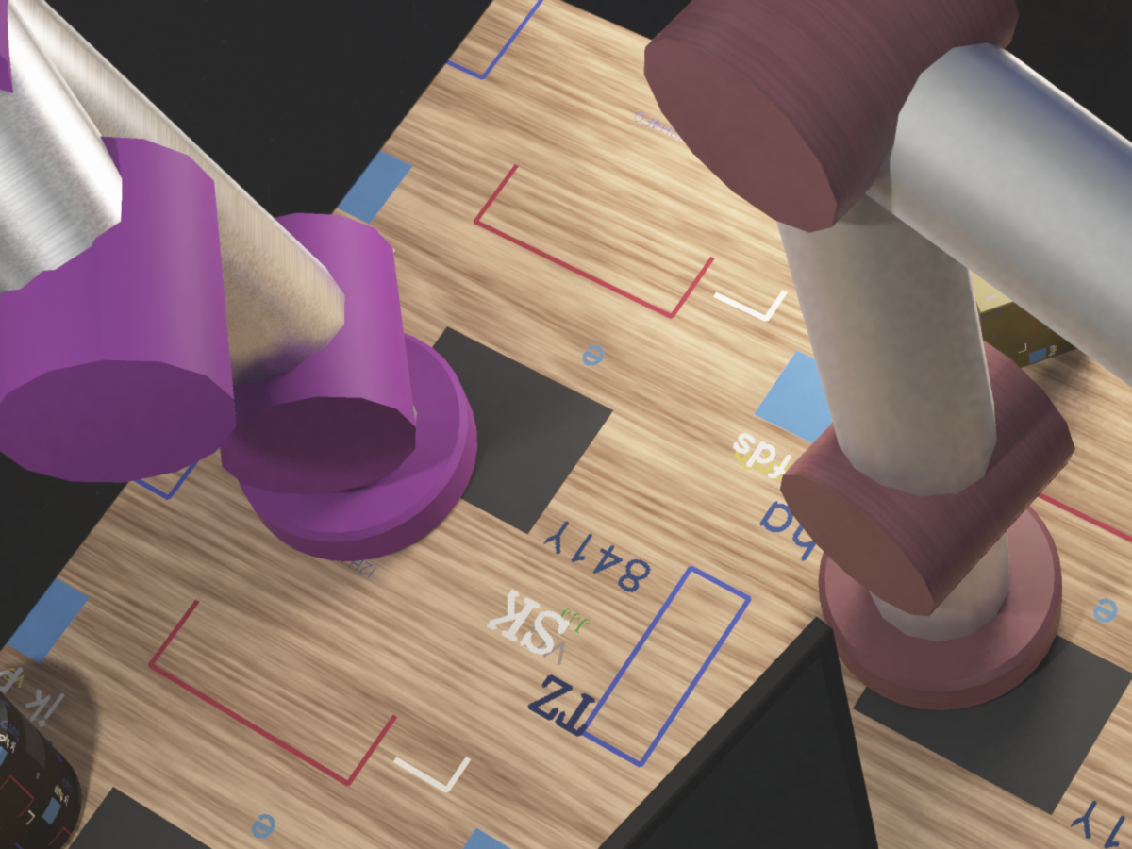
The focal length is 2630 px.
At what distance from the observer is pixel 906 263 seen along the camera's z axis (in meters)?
1.103

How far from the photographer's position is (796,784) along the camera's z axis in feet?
3.359

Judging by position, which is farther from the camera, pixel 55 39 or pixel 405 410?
pixel 405 410

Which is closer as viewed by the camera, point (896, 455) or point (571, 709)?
point (896, 455)

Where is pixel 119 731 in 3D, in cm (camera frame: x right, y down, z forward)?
(-25.8, 17.7, 151.5)

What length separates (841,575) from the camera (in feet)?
4.740

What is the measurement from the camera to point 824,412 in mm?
1533

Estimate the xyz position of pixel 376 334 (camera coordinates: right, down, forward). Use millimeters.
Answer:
(-103, -49, 1429)

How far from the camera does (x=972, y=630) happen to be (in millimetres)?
1412

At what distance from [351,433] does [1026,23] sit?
4.800 feet

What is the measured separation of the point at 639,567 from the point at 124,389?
0.446m

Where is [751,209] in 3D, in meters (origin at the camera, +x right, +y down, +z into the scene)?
(0.113, -0.131, 1.606)

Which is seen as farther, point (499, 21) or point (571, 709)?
point (499, 21)

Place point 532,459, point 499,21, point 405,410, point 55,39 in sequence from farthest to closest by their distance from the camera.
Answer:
point 499,21, point 532,459, point 405,410, point 55,39

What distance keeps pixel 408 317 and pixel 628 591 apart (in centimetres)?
23.7

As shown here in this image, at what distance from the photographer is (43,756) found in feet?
4.724

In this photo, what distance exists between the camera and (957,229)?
3.357ft

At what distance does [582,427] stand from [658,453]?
50mm

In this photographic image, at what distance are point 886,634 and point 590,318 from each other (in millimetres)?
291

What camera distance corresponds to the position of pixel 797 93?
977 mm

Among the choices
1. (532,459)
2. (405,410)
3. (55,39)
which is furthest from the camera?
(532,459)

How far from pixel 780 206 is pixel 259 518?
59.6 cm

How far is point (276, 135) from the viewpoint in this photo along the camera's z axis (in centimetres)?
279.8
